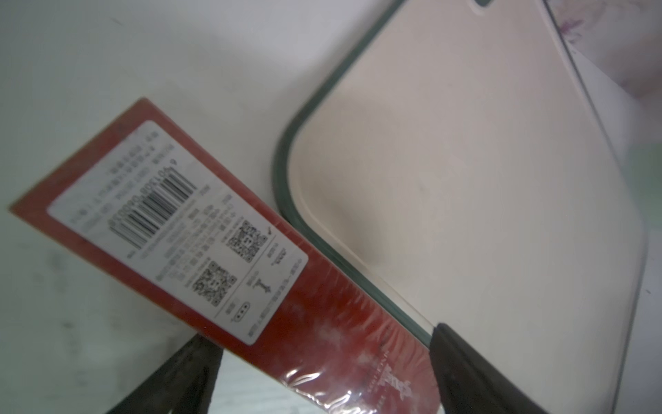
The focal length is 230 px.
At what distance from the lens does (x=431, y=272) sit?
133 mm

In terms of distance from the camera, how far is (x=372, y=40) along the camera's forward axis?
11.9 cm

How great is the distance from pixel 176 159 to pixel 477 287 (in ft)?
0.564

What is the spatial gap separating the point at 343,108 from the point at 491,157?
112 mm

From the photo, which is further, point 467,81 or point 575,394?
point 575,394

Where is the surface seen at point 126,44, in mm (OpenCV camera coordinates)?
(-71, -53, 82)

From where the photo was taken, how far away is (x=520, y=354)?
164mm

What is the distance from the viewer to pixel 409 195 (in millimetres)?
127

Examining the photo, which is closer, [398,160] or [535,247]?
[398,160]

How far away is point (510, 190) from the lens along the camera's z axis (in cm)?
16.3

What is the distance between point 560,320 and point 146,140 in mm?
286

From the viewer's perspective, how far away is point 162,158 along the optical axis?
0.064 metres

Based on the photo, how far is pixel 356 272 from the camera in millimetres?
114

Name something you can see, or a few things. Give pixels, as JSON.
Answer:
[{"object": "red box", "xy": [222, 250]}]

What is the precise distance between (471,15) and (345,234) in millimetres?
159

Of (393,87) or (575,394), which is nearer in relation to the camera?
(393,87)

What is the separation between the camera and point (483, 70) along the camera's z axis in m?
0.153

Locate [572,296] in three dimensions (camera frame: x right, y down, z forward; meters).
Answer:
(0.205, 0.073, 0.194)
